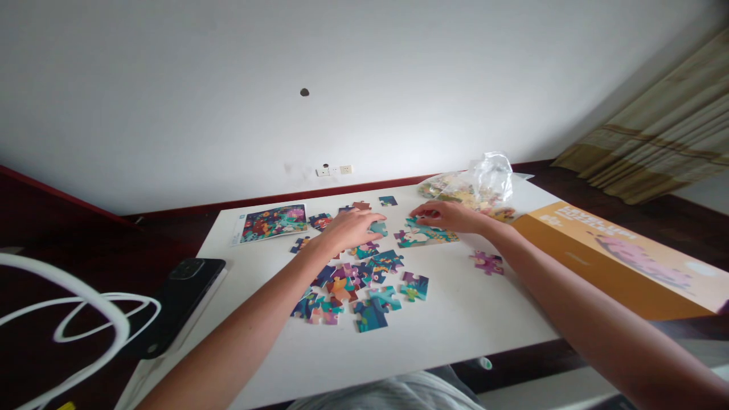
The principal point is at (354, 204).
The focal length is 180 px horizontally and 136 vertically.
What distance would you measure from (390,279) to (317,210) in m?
0.276

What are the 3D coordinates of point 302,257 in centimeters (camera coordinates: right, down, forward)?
(-8.0, 10.9, 27.1)

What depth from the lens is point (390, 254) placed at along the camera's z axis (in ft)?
1.175

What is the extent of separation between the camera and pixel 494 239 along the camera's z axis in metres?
0.299

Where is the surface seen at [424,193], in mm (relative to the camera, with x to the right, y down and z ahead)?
(195, -41, 491)

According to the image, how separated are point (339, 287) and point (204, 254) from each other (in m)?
0.323

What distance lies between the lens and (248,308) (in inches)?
9.01

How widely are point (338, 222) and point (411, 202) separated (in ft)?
0.808

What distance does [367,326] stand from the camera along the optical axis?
0.267 meters

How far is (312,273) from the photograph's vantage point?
26.5cm

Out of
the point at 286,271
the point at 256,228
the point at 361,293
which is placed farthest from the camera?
the point at 256,228

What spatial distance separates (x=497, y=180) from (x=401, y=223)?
0.284m

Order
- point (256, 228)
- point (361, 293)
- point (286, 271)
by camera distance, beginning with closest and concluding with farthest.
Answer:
point (286, 271)
point (361, 293)
point (256, 228)

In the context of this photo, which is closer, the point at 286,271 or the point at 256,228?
the point at 286,271

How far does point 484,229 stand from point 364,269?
23.5cm

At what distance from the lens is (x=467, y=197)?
419 mm

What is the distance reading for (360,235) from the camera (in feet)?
1.067

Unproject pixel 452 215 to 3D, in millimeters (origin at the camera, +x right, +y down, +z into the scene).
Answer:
(190, 30, 344)

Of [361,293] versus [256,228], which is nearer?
[361,293]

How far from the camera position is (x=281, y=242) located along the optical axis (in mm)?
399

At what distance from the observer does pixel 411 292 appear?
0.301 metres

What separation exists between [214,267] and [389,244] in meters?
0.336
